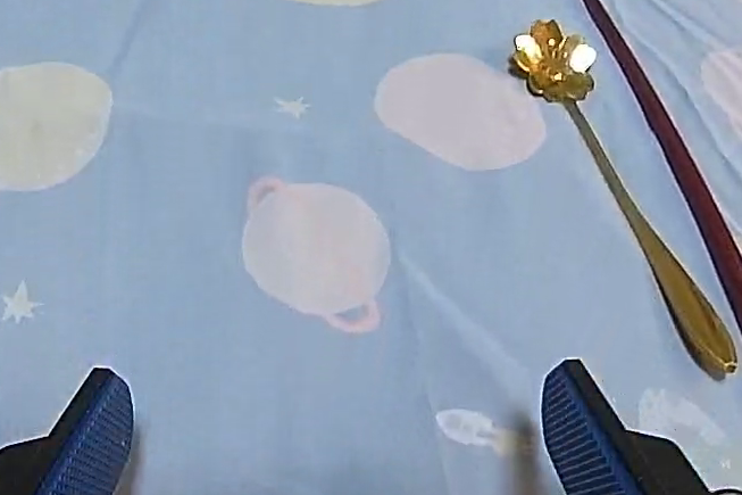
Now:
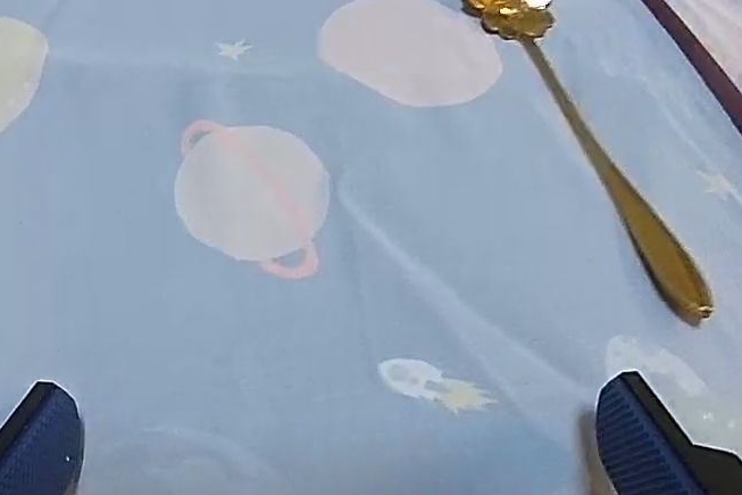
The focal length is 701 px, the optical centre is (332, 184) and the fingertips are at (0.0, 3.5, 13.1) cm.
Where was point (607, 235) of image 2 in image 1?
[642, 295]
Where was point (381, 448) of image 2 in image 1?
[437, 491]
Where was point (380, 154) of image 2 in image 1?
[435, 214]
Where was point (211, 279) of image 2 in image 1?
[278, 331]
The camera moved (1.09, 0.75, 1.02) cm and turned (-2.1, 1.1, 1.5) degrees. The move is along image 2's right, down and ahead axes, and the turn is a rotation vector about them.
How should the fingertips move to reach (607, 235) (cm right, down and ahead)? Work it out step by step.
In image 1: (642, 295)
Lens distortion: too large to triangulate
Estimated depth ≈ 14.9 cm
Right of the camera ≈ 6.2 cm
Down from the camera ≈ 1.1 cm
From the fingertips = (right, down, depth) − fingertips = (6.2, 1.1, 14.9) − (0.0, 3.5, 13.1) = (6.2, -2.4, 1.8) cm
Would closing now pinch that exact spot? no
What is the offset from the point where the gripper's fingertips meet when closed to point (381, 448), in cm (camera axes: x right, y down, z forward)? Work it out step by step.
In image 1: (437, 491)
Lens distortion: too large to triangulate
Estimated depth ≈ 11.8 cm
Right of the camera ≈ 0.9 cm
Down from the camera ≈ 4.7 cm
From the fingertips = (right, down, depth) − fingertips = (0.9, 4.7, 11.8) − (0.0, 3.5, 13.1) = (0.9, 1.2, -1.3) cm
Would closing now pinch that exact spot? yes
